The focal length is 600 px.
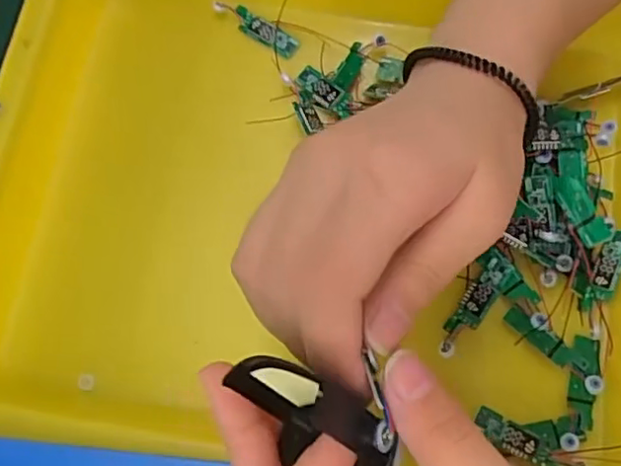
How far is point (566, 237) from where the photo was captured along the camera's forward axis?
28.0 centimetres

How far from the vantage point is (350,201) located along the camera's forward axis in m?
0.156

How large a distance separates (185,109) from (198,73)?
22 millimetres

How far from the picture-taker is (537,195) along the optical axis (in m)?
0.275

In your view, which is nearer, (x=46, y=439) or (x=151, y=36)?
(x=46, y=439)

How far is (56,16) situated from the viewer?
312 millimetres

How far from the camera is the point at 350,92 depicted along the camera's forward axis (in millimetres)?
311

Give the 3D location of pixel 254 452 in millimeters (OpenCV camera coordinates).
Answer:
(-15, 61, 169)

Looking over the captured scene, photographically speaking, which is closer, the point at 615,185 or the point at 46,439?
the point at 46,439

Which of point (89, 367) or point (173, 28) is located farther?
point (173, 28)

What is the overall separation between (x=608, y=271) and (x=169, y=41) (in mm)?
252

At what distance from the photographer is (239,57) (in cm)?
32.7

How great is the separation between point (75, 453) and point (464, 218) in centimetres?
18.2

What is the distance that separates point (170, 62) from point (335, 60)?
8.8cm

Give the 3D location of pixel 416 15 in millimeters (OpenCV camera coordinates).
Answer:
(57, -117, 319)

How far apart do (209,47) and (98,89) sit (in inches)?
2.45

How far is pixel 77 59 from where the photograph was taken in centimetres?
31.1

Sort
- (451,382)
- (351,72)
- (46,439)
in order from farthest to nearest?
(351,72) → (451,382) → (46,439)

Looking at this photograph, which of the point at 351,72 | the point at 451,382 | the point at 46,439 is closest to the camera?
the point at 46,439

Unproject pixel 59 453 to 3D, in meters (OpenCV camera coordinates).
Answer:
(-0.100, 0.088, 0.246)

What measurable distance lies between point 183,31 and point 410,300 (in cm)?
22.5

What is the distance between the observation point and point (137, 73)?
31.6cm

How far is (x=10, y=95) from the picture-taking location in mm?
298
